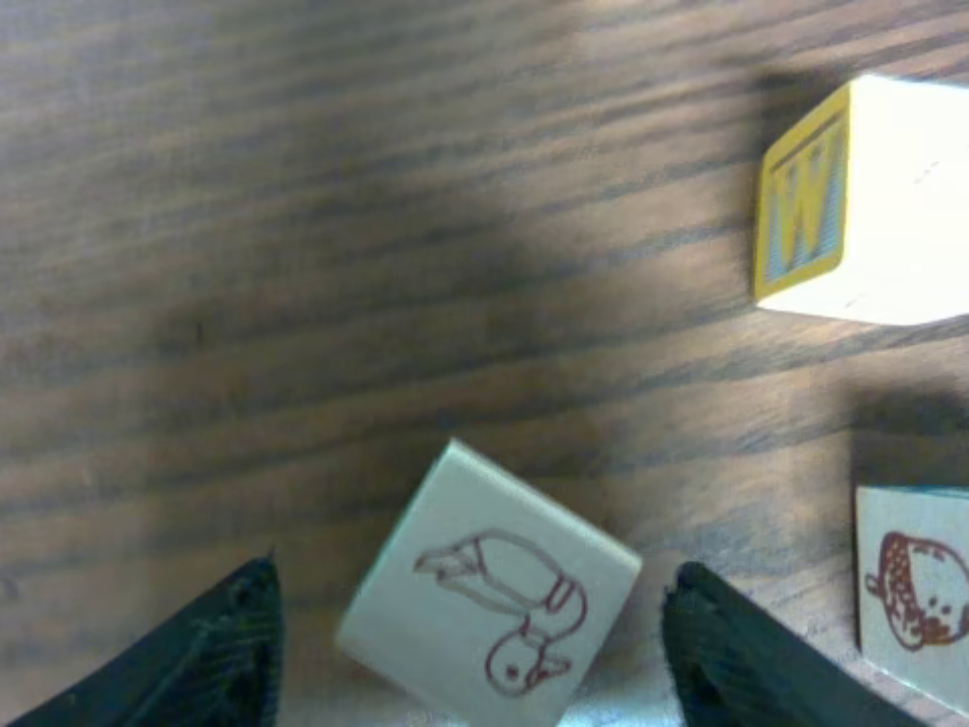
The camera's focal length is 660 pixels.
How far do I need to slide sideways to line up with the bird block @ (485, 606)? right 0.1 in
